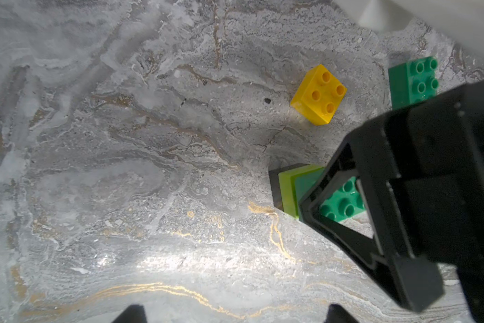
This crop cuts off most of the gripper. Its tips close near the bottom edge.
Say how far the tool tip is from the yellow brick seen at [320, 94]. It's 16.2 centimeters.
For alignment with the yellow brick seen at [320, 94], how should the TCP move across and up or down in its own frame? You'd move 6.6 centimeters to the right and 6.8 centimeters up.
